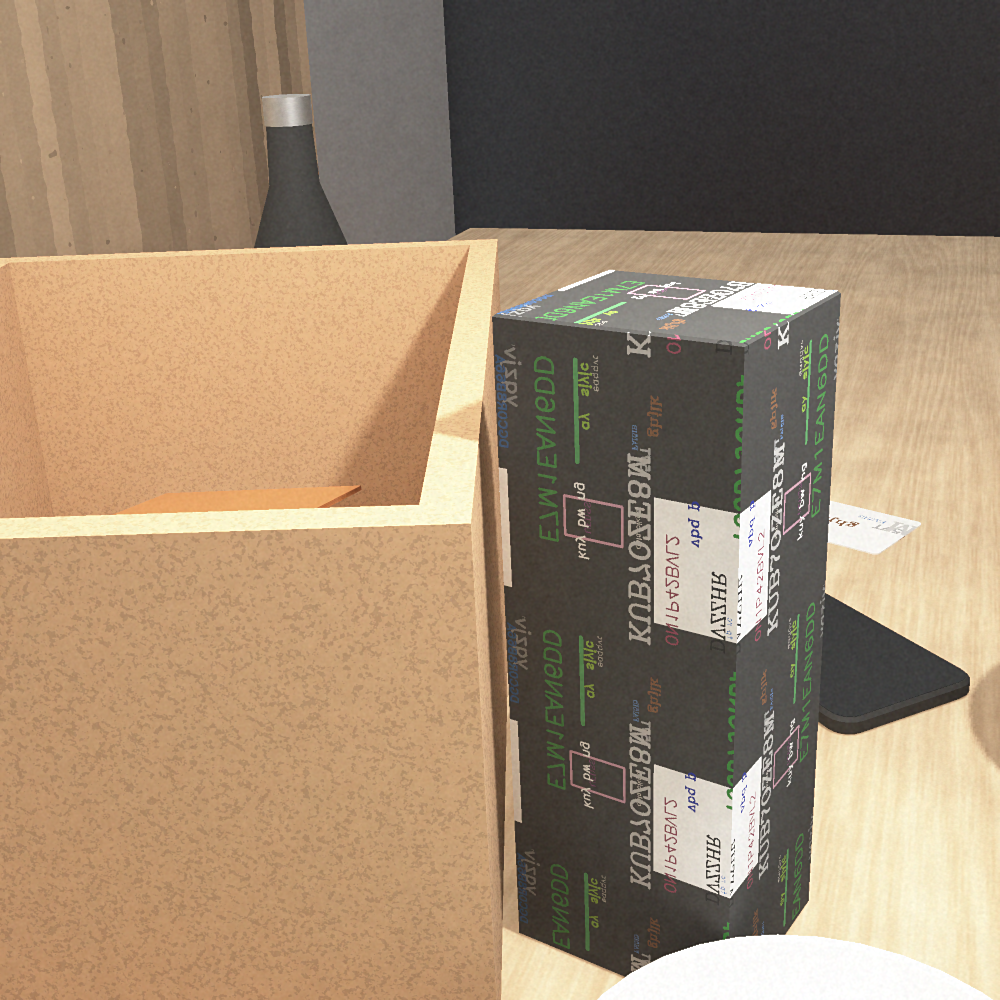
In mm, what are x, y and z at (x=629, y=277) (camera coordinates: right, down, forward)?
(39, -67, 396)

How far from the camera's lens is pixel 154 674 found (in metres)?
0.337

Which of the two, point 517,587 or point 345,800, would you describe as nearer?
point 345,800

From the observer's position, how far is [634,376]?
0.341 meters

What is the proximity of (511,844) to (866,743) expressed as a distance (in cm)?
15.5

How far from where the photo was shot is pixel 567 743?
39.6cm

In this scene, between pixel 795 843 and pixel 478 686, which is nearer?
pixel 478 686

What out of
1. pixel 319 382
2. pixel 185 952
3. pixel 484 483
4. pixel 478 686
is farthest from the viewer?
pixel 319 382

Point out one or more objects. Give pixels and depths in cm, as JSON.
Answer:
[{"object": "box", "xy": [664, 605], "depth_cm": 35.9}]

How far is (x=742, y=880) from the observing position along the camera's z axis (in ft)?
1.266

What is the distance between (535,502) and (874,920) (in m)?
0.188

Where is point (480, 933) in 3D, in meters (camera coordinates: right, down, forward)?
(-0.005, 0.119, 0.365)

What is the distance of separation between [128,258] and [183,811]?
390 mm

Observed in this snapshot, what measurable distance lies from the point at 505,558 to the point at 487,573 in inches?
1.03

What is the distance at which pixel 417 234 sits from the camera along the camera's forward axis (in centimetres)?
373.3

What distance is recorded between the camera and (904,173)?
280.4cm

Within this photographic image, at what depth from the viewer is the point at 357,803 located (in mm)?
350

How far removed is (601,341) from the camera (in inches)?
13.50
